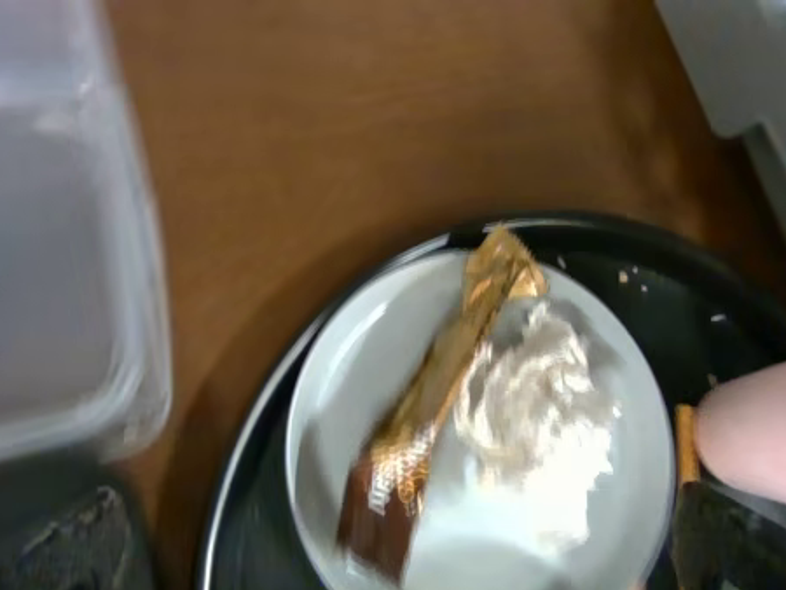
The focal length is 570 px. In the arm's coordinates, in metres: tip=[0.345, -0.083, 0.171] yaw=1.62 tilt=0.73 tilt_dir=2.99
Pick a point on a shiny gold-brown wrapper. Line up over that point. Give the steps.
Shiny gold-brown wrapper: at (381, 507)
Where the gripper would land: (335, 483)
Error right in the picture: about 0.018 m
Error up in the picture: about -0.009 m
Picture right, in the arm's axes = (cos(yaw), sin(yaw)) = (cos(1.62), sin(1.62)) = (-0.049, 0.999)
Picture up, in the arm's axes = (-sin(yaw), cos(yaw)) = (-0.999, -0.049)
Move = error right * picture right + error up * picture up = 0.018 * (-0.049, 0.999) + (-0.009) * (-0.999, -0.049) = (0.008, 0.018) m
Goal = tip + move = (0.345, -0.083) + (0.008, 0.018) = (0.353, -0.065) m
Distance to move = sqrt(0.008^2 + 0.018^2) = 0.01970 m
Lined up to begin with (within 0.02 m)? 0.01970 < 0.02, so yes
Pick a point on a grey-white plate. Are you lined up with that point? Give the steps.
Grey-white plate: at (482, 582)
Where the gripper would land: (335, 483)
Error right in the picture: about 0.071 m
Error up in the picture: about -0.045 m
Picture right, in the arm's axes = (cos(yaw), sin(yaw)) = (cos(1.62), sin(1.62)) = (-0.049, 0.999)
Picture up, in the arm's axes = (-sin(yaw), cos(yaw)) = (-0.999, -0.049)
Move = error right * picture right + error up * picture up = 0.071 * (-0.049, 0.999) + (-0.045) * (-0.999, -0.049) = (0.041, 0.073) m
Goal = tip + move = (0.345, -0.083) + (0.041, 0.073) = (0.386, -0.010) m
Distance to move = sqrt(0.041^2 + 0.073^2) = 0.084 m
Lined up (within 0.02 m)? 0.084 >= 0.02, so no
